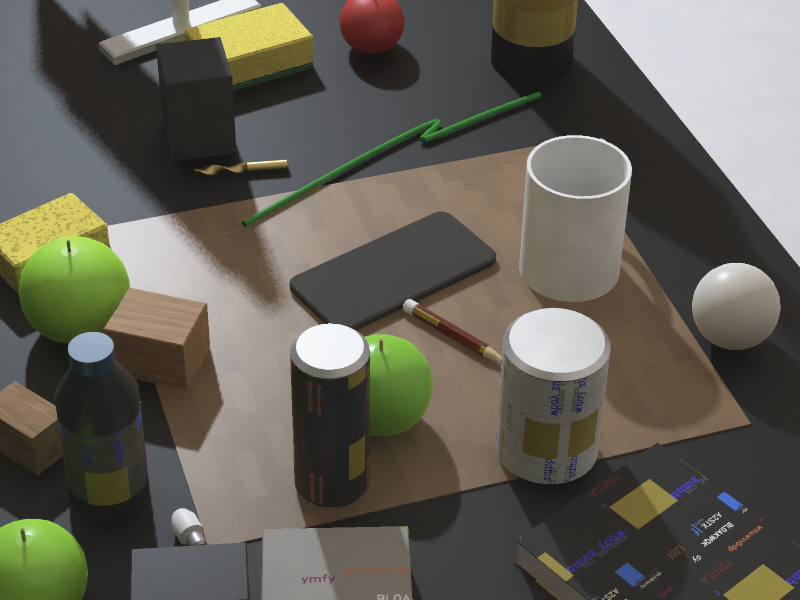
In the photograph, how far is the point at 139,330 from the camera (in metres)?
1.370

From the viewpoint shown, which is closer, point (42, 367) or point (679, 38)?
point (42, 367)

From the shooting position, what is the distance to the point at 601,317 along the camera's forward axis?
1.458 metres

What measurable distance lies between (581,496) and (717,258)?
0.319 metres

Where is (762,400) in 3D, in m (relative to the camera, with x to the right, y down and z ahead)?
(0.272, 0.075, 1.392)

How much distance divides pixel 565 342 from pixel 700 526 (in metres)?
0.155

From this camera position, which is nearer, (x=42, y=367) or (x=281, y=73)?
(x=42, y=367)

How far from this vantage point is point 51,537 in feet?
3.916

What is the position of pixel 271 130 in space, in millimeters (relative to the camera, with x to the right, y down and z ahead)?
(-114, -150, 1641)

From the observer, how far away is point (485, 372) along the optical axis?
1.408 m

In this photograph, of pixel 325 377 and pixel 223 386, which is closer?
pixel 325 377

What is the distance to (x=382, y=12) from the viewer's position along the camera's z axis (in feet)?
5.568

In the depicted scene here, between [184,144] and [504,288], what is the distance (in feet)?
1.041

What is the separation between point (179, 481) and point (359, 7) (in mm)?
562

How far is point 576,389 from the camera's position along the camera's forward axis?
49.47 inches

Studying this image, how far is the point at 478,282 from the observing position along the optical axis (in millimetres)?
1487

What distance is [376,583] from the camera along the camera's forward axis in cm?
120.7
